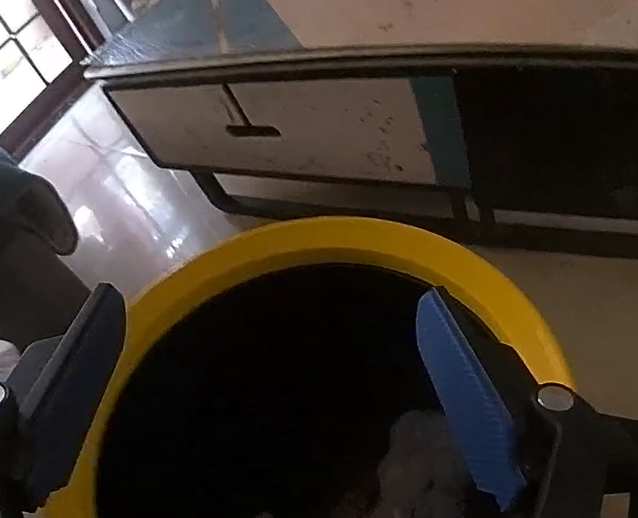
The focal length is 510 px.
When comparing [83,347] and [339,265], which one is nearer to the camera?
[83,347]

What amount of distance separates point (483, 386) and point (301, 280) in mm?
220

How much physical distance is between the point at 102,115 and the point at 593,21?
1653 mm

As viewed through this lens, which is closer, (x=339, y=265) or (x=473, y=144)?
(x=339, y=265)

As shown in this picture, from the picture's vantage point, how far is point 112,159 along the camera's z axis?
57.63 inches

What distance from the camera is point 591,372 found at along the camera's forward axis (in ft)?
2.149

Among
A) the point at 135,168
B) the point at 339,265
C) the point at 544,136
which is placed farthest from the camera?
the point at 135,168

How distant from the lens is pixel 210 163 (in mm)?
922

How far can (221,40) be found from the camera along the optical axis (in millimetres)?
682

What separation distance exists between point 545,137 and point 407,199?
322 millimetres

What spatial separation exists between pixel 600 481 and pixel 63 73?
87.35 inches

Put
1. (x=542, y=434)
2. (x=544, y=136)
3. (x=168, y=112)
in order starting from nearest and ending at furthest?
(x=542, y=434) → (x=544, y=136) → (x=168, y=112)

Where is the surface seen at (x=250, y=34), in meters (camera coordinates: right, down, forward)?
(-0.094, -0.316, 0.662)

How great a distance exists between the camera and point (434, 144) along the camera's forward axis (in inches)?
25.53

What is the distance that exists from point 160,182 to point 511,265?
0.916 metres

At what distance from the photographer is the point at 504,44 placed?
0.471m

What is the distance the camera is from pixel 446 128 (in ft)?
1.997

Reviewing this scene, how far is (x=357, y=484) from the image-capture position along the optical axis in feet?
1.341

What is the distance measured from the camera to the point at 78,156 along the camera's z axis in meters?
1.557

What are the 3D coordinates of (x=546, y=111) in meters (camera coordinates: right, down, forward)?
(0.259, -0.153, 0.511)

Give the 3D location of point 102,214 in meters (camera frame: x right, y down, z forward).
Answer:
(-0.601, -0.111, 1.319)

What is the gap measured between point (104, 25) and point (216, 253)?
1.910m

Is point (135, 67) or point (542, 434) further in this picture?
point (135, 67)
